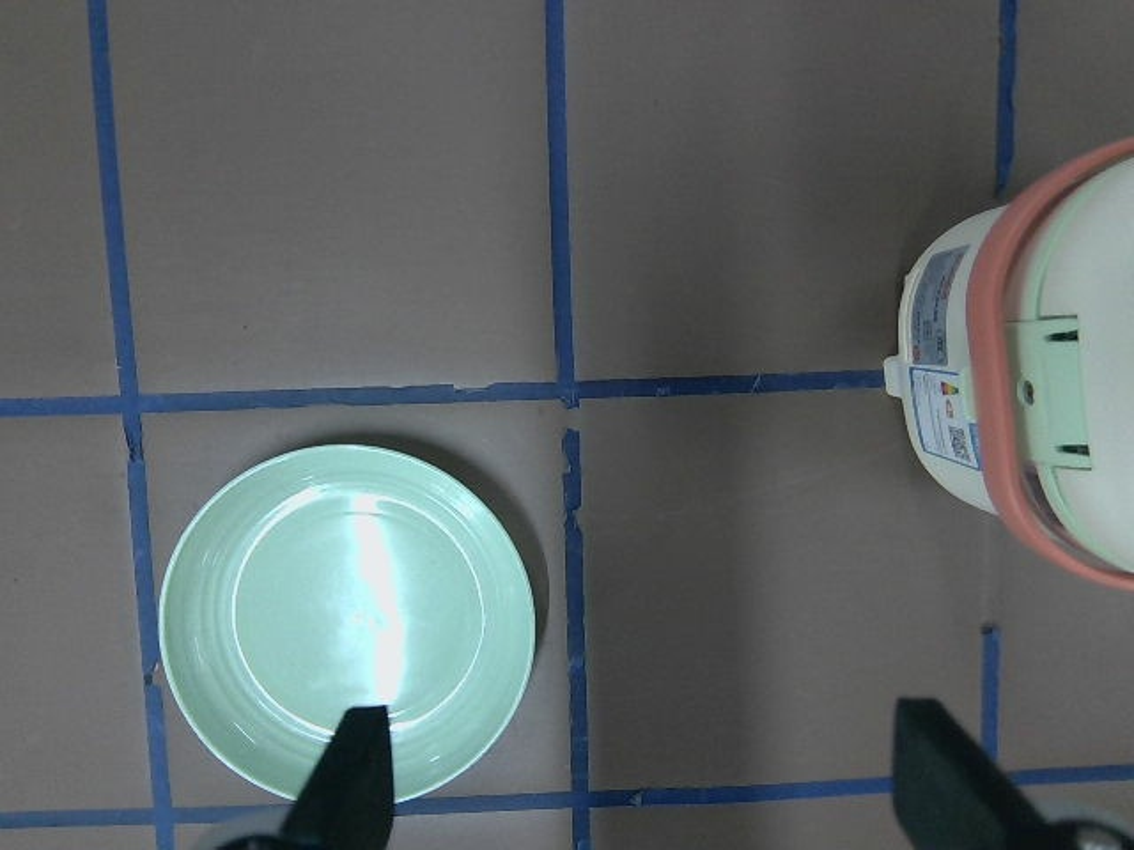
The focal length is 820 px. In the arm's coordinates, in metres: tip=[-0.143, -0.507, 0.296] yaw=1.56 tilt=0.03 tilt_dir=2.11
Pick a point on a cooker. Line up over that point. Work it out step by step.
Cooker: pixel (1048, 355)
Spot straight below the gripper: (581, 478)
Offset right in the image ≈ 0.170 m
Offset up in the image ≈ 0.070 m
Image right, in the arm's axes = (cos(yaw), sin(yaw)) = (cos(1.56), sin(1.56)) = (0.011, 1.000)
Image up, in the arm's axes = (-sin(yaw), cos(yaw)) = (-1.000, 0.011)
Move = offset right * image right + offset up * image up = 0.170 * (0.011, 1.000) + 0.070 * (-1.000, 0.011) = (-0.068, 0.171) m
New position = tip + move = (-0.143, -0.507) + (-0.068, 0.171) = (-0.211, -0.336) m
Length of the move = sqrt((-0.068)^2 + 0.171^2) = 0.184 m
Already lined up (within 0.02 m)? 0.184 >= 0.02, so no
